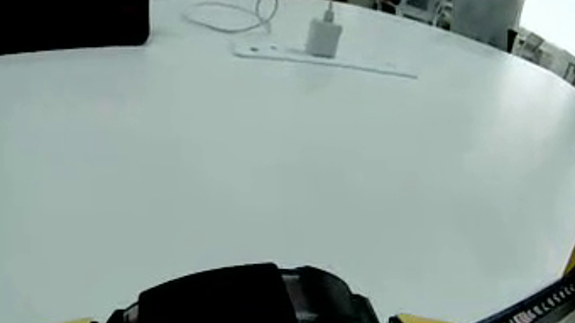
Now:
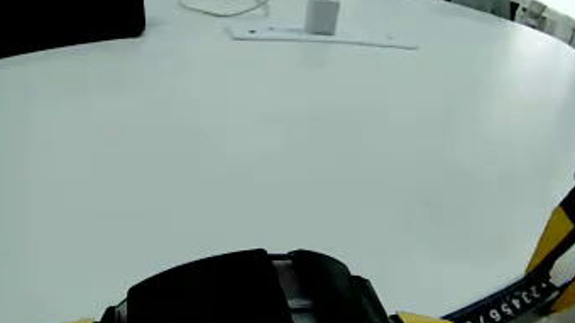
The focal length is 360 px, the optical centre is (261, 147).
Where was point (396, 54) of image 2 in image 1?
[395, 81]
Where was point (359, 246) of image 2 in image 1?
[357, 262]
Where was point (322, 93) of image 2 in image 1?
[321, 115]
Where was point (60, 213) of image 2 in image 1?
[58, 216]
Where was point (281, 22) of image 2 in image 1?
[283, 42]
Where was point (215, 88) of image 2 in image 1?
[217, 103]
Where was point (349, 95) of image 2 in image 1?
[348, 118]
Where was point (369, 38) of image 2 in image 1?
[369, 62]
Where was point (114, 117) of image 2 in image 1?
[116, 124]
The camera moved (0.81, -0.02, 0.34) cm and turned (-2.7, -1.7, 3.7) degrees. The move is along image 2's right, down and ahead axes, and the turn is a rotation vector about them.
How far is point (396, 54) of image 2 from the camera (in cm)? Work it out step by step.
Match in image 1: (395, 81)
Lens distortion: too large to triangulate
Depth: about 47.3 cm
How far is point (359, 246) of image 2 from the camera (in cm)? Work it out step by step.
Match in image 1: (357, 262)
Lens distortion: too large to triangulate
Depth: about 19.3 cm
